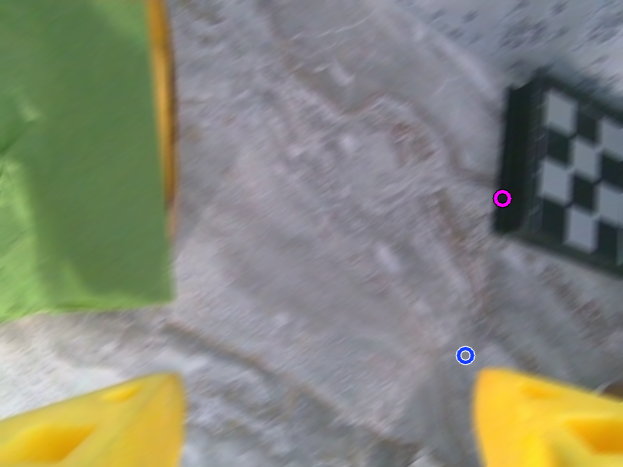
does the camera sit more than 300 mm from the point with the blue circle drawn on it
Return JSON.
{"estimate": true}
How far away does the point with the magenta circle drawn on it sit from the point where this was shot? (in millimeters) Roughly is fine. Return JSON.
{"estimate_mm": 466}
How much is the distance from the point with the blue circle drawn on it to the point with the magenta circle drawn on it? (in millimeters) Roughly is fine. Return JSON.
{"estimate_mm": 165}
